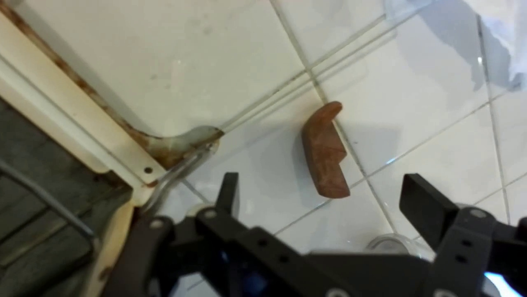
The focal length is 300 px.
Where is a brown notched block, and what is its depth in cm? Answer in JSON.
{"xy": [324, 149], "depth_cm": 20.4}
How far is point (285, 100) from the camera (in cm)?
19.8
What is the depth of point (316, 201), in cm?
25.0
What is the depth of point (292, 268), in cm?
8.0
